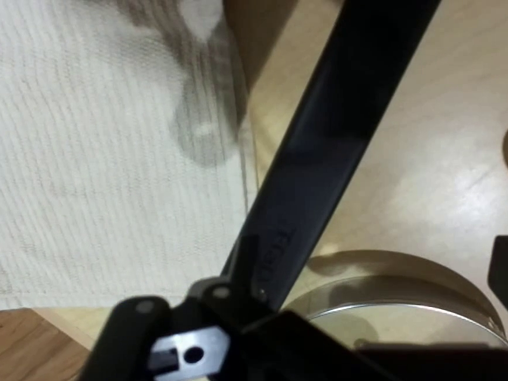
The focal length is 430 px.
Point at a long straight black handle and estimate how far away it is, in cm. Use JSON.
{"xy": [379, 28], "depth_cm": 16.0}
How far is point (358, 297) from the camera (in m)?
0.268
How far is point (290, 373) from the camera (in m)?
0.083
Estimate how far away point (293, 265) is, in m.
0.205
